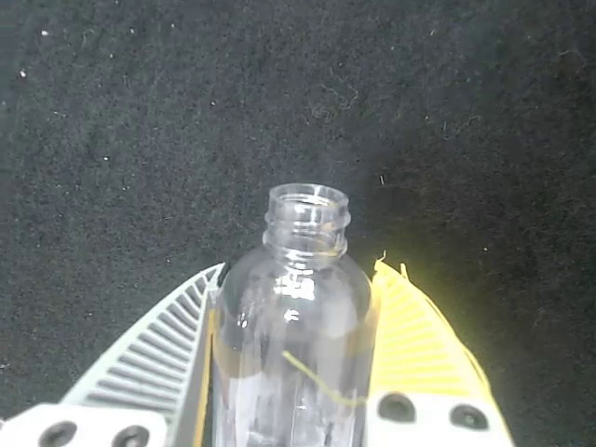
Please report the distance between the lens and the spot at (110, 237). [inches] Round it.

approximately 6 in

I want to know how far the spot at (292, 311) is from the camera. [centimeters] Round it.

approximately 10 cm

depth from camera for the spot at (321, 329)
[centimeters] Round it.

approximately 9 cm

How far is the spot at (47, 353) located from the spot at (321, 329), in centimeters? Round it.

approximately 15 cm

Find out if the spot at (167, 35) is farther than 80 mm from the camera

yes

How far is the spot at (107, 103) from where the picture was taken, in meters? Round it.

approximately 0.15 m

